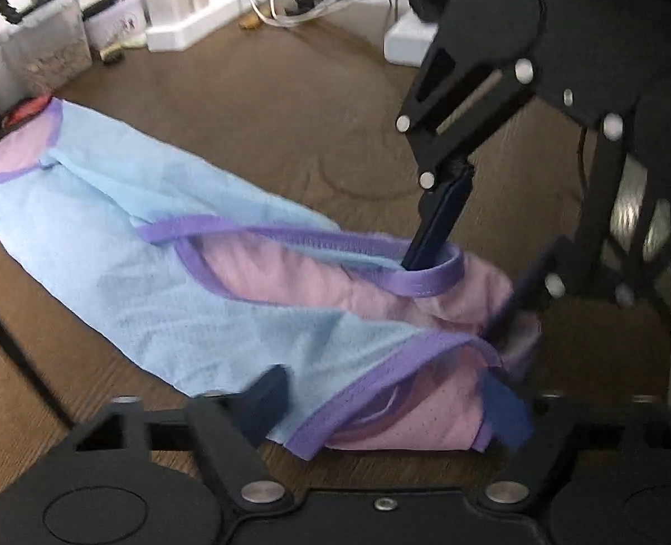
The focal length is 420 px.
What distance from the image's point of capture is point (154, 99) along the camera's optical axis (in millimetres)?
374

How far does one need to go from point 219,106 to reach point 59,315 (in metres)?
0.222

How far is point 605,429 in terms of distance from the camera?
7.2 centimetres

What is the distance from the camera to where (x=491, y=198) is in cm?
25.3

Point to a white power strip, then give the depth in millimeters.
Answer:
(192, 21), 441 millimeters

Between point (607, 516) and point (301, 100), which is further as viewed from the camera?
point (301, 100)

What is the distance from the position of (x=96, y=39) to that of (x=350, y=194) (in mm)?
511

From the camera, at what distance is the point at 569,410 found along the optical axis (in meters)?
0.080

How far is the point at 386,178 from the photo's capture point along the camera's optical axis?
26.8 centimetres

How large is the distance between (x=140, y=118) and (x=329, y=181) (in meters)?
0.220

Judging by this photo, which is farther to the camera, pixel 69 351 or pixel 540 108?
pixel 540 108

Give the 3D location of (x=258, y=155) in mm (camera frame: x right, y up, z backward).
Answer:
(-57, 84, -296)

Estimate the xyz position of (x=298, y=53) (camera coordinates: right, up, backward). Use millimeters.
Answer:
(-42, 223, -392)

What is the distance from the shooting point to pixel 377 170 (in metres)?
0.273

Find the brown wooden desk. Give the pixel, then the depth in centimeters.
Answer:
[275, 88], 35.3 centimeters

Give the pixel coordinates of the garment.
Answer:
[163, 261]

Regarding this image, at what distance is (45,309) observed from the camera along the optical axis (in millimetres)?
224

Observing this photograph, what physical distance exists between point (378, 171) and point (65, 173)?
10.49 inches

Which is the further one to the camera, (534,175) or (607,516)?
(534,175)

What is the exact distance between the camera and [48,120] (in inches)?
15.18
